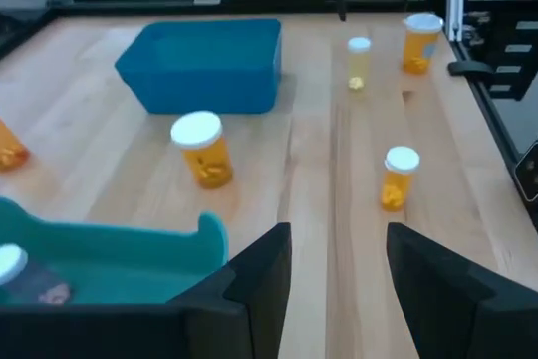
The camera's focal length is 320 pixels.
[request] If the orange bottle near (8, 151) were moved to the other side of the white cap near (196, 129), which way would it travel in the picture, left or right?
A: left B: right
[reply] B: right
[request] If something is placed just left of the orange bottle near (8, 151) in the picture, is it on the side of the orange bottle near (8, 151) that faces the white-capped medicine bottle near (359, 45)?
A: yes B: no
[reply] B: no
[request] Measuring the white-capped medicine bottle near (359, 45)'s sideways offset from the gripper along the camera's right-to-left axis, is it positive or negative?
A: positive B: negative
[reply] B: negative
[request] After spinning the image a full circle, would the teal bin near (124, 265) lie right or left of centre?
A: right B: left
[reply] B: left
